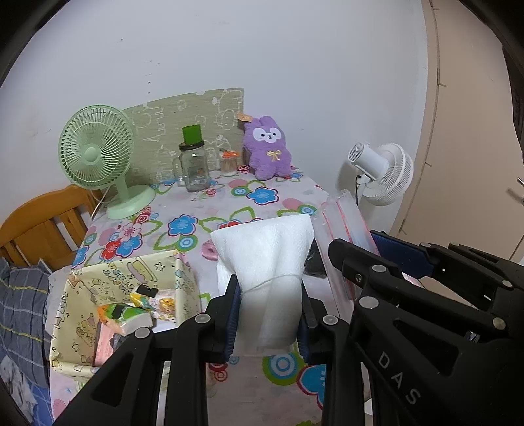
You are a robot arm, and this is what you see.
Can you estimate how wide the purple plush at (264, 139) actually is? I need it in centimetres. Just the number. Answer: 11.8
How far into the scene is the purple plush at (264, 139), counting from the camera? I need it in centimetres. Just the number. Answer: 56.2
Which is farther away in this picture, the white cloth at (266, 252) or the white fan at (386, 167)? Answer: white fan
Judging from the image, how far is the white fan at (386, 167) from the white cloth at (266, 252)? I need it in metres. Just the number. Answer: 0.780
